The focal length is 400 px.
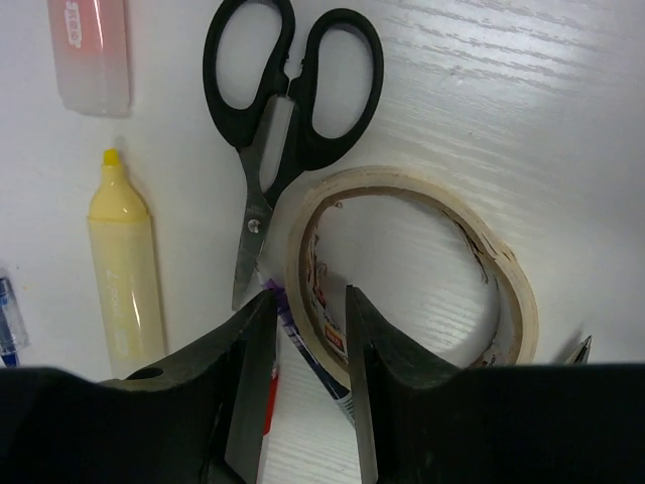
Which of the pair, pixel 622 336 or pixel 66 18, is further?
pixel 622 336

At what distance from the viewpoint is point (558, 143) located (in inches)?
5.21

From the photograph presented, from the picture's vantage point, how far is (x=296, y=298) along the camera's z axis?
152 millimetres

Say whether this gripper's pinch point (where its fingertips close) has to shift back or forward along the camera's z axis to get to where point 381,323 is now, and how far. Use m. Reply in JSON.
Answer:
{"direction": "back", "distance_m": 0.043}

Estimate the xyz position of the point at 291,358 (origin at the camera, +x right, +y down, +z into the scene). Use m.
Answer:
(-0.014, 0.050, 0.174)

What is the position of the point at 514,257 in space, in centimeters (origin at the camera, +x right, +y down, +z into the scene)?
(7.0, 0.5, 14.6)

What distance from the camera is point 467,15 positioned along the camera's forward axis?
0.124 meters

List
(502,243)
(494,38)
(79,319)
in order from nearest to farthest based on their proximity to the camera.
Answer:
(494,38), (502,243), (79,319)

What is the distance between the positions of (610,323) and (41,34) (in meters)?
0.236

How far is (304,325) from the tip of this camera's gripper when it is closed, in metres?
0.013

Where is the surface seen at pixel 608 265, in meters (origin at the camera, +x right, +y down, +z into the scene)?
(0.104, 0.008, 0.144)

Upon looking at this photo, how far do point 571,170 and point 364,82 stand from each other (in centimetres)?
7.7

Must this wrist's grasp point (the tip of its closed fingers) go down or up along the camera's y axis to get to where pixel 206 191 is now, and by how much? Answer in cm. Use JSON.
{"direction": "up", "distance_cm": 4.0}

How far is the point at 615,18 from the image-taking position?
11.9 centimetres

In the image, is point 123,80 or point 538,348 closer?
point 123,80

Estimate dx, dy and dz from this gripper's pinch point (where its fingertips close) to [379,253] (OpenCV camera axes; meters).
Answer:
(0.026, -0.016, 0.004)

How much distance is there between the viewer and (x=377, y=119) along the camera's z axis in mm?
137

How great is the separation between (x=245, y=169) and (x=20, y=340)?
0.144 meters

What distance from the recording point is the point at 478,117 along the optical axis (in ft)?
0.436

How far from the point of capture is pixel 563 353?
6.16 inches

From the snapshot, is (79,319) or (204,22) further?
(79,319)

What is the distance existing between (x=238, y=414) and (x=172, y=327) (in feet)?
0.349

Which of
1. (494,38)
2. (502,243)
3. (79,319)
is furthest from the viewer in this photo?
(79,319)

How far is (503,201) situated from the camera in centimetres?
14.1

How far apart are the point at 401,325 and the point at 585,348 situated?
0.229 feet

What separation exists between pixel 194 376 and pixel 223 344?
0.80 inches

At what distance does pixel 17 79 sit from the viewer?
0.486 feet
